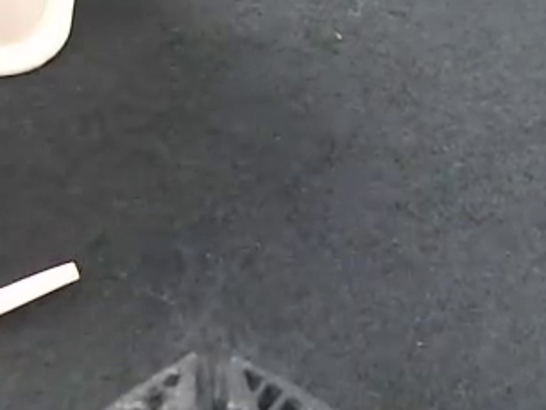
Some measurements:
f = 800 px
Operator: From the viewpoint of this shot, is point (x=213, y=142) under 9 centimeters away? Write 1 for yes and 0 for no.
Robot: 0
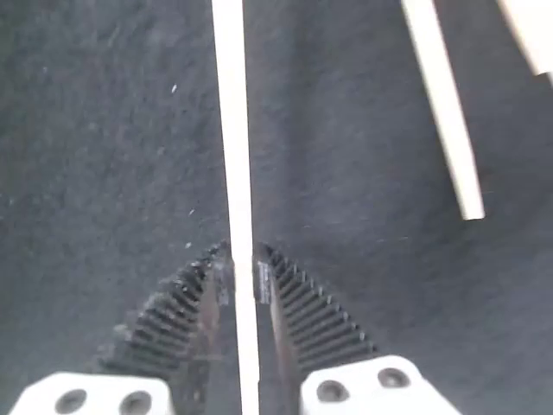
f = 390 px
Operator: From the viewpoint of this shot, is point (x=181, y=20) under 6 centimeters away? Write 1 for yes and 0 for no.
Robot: 0
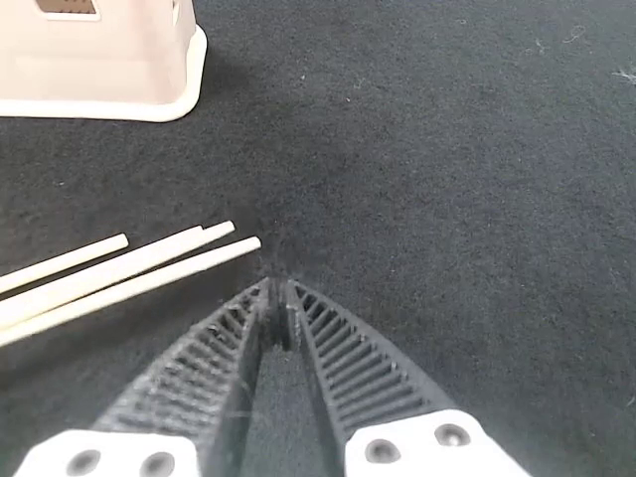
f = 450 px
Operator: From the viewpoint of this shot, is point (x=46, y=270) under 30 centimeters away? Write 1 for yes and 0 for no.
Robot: 1
